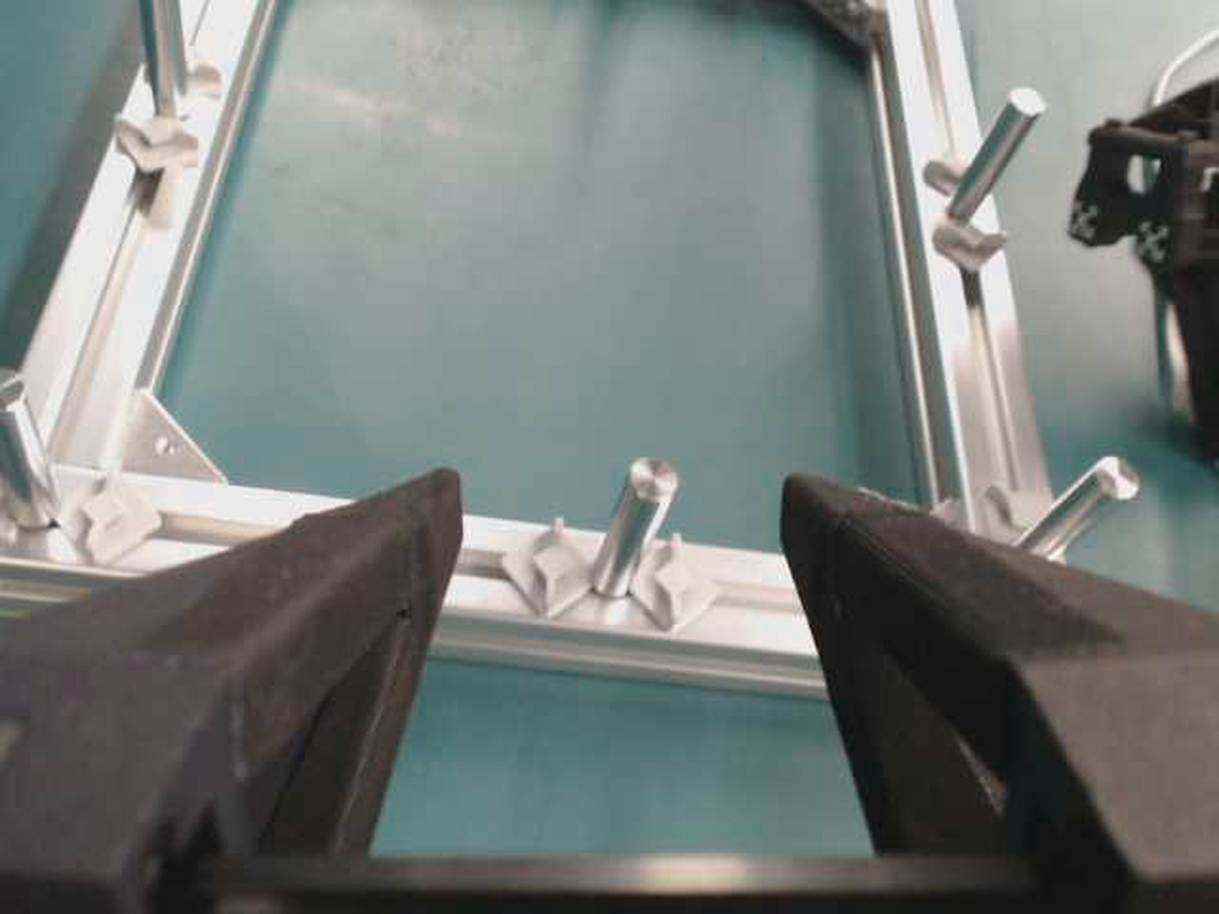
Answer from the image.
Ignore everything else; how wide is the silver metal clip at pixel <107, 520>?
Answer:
0.8 in
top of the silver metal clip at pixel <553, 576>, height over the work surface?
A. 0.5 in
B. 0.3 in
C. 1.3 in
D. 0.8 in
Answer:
C.
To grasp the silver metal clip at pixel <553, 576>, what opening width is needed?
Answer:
0.7 in
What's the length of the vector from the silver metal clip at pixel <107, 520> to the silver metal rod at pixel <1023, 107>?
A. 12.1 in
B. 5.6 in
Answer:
A.
